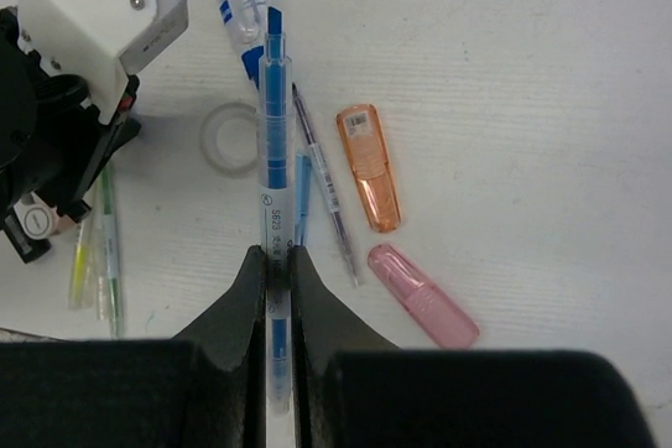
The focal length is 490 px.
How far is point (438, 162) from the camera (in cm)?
31.9
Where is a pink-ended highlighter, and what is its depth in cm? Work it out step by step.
Pixel: (451, 328)
Opposite edges: (407, 311), (435, 284)
Size in the image = √((435 - 407)² + (311 - 284)²) = 39 px
True size ≈ 2.5 cm
Depth = focal length · true size / size in the image = 490 · 2.5 / 39 = 31.4 cm
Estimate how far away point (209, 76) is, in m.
0.353
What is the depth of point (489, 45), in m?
0.311
